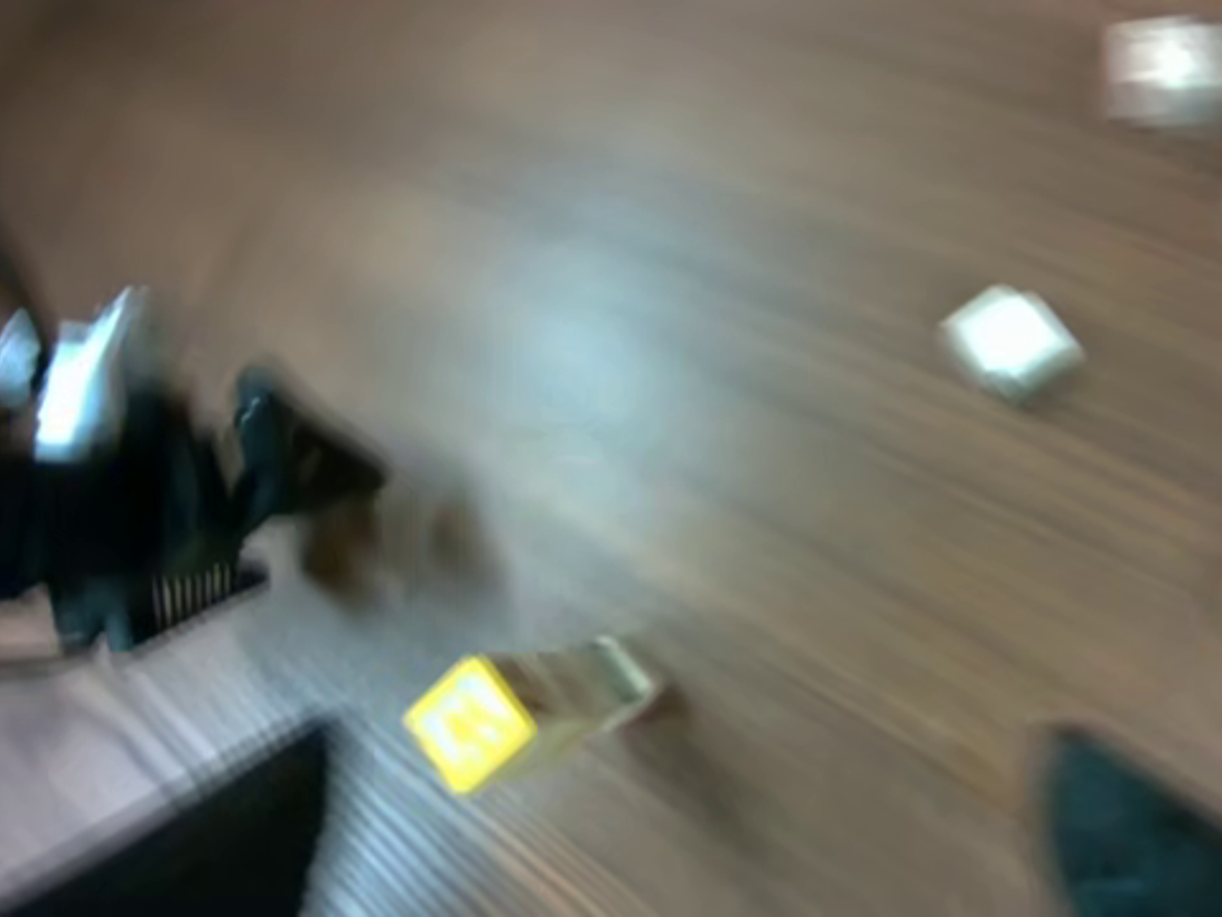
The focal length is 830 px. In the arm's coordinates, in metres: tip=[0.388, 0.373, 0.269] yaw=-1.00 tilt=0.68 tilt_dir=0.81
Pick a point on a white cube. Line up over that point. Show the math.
White cube: pixel (1172, 54)
Where the gripper would land: (817, 677)
Gap right in the picture: about 0.162 m
Gap up in the picture: about 0.262 m
Picture right, in the arm's axes = (cos(yaw), sin(yaw)) = (cos(-1.00), sin(-1.00)) = (0.540, -0.841)
Picture up, in the arm's axes = (-sin(yaw), cos(yaw)) = (0.841, 0.540)
Move = gap right * picture right + gap up * picture up = 0.162 * (0.540, -0.841) + 0.262 * (0.841, 0.540) = (0.308, 0.005) m
Target = tip + move = (0.388, 0.373) + (0.308, 0.005) = (0.696, 0.378) m
Distance to move = sqrt(0.308^2 + 0.005^2) = 0.308 m
Lined up before the move (within 0.02 m)? 0.308 >= 0.02, so no
